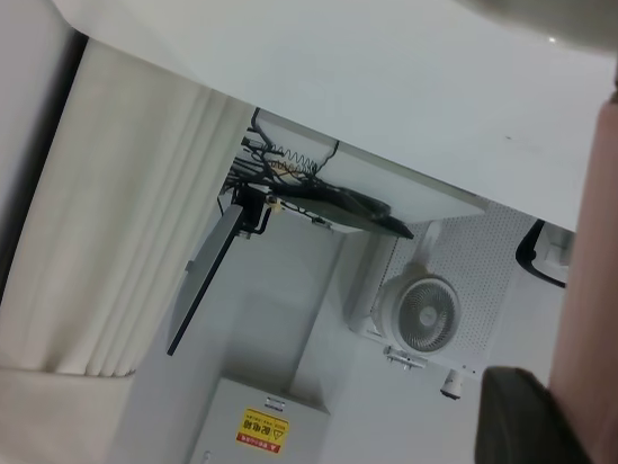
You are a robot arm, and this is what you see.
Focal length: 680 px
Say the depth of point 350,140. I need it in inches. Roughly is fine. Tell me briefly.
In this image, the depth of point 350,140 is roughly 27 in.

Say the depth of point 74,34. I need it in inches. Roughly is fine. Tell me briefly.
In this image, the depth of point 74,34 is roughly 27 in.

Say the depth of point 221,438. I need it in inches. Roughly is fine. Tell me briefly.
In this image, the depth of point 221,438 is roughly 111 in.

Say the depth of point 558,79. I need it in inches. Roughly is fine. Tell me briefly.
In this image, the depth of point 558,79 is roughly 15 in.

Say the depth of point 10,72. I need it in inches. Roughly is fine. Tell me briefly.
In this image, the depth of point 10,72 is roughly 23 in.

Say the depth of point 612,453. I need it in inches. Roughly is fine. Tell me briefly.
In this image, the depth of point 612,453 is roughly 4 in.

